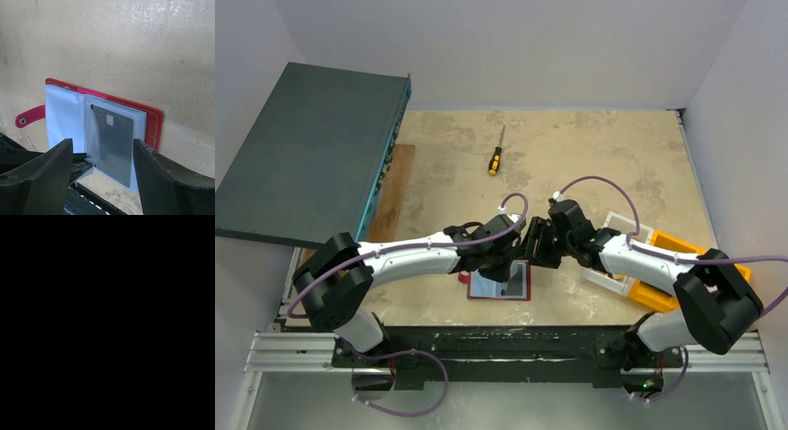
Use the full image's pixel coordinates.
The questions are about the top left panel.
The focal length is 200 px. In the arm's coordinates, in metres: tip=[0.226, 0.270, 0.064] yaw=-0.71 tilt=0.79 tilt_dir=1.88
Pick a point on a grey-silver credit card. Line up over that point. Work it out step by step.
Grey-silver credit card: at (114, 143)
Spot straight below the gripper: (131, 125)
Error right in the image ~ -0.020 m
Error up in the image ~ -0.030 m
Image right, in the arm's axes = (cos(yaw), sin(yaw)) = (cos(-0.71), sin(-0.71)) = (0.758, -0.652)
Image up, in the arm's axes = (-sin(yaw), cos(yaw)) = (0.652, 0.758)
Move = error right * image right + error up * image up = -0.020 * (0.758, -0.652) + (-0.030) * (0.652, 0.758) = (-0.035, -0.010) m
Target = tip + move = (0.226, 0.270) + (-0.035, -0.010) = (0.191, 0.260) m
Distance to move = sqrt((-0.035)**2 + (-0.010)**2) = 0.036 m
Lined up before the move (within 0.02 m)? 0.036 >= 0.02, so no
